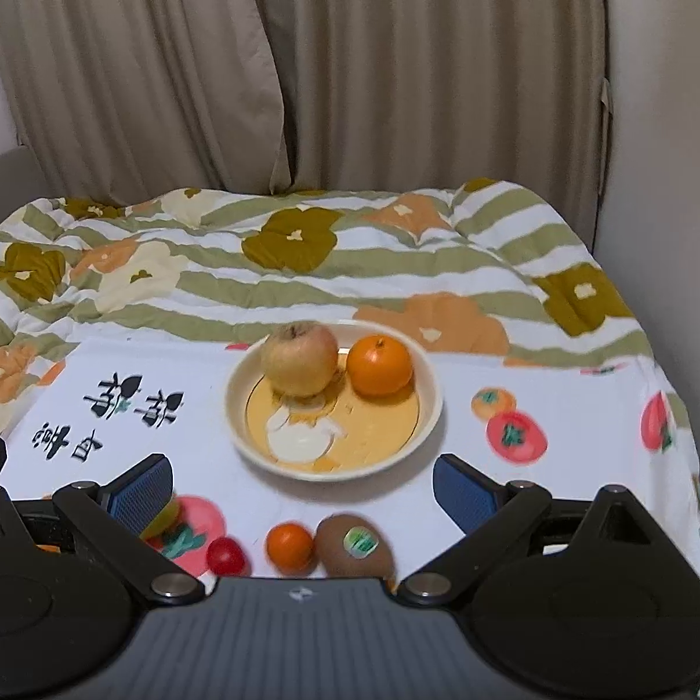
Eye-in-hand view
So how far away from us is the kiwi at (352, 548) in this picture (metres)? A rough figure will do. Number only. 0.26
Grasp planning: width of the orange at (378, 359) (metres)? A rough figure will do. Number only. 0.06
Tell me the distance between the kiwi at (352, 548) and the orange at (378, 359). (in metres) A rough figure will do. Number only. 0.18
